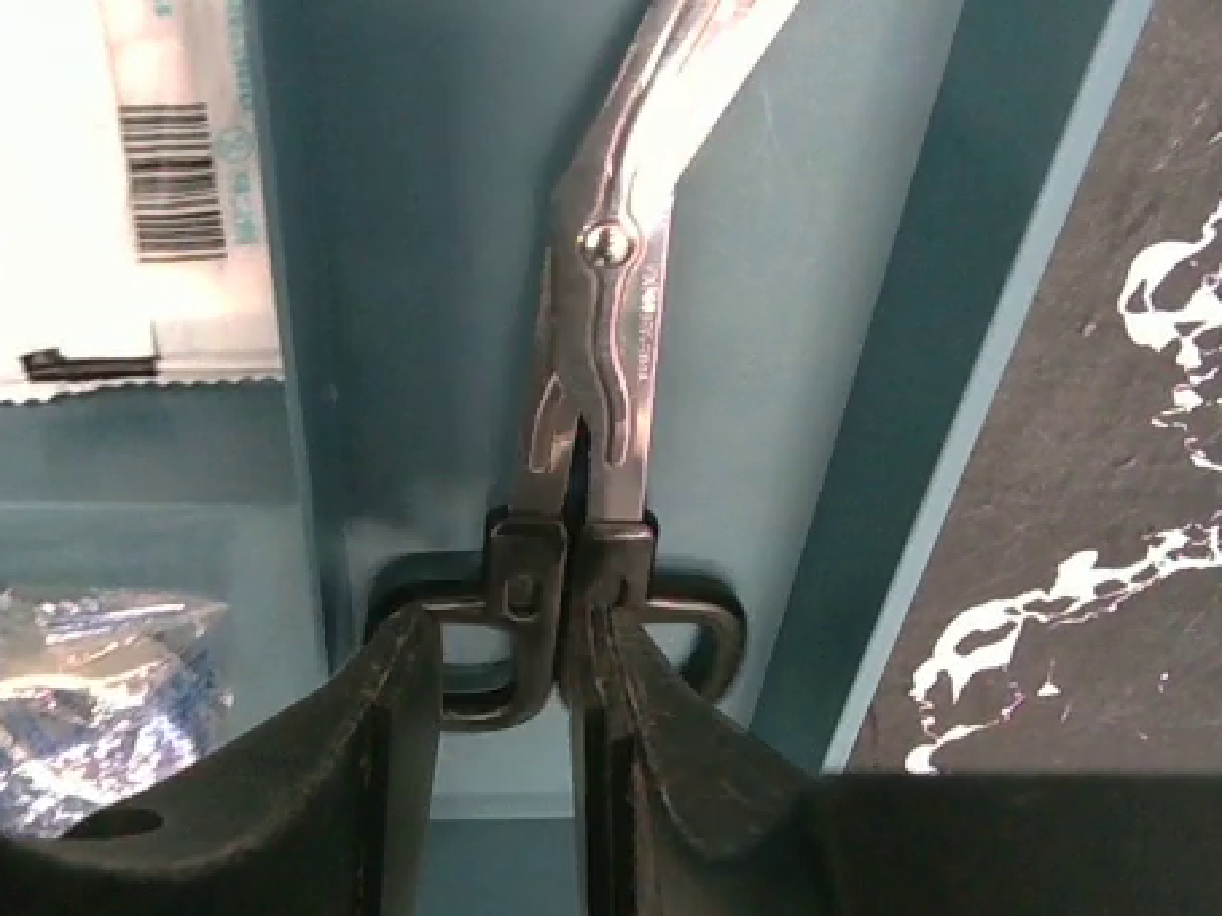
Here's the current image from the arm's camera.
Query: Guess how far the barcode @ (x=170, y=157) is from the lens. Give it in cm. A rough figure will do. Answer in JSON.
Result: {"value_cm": 12}
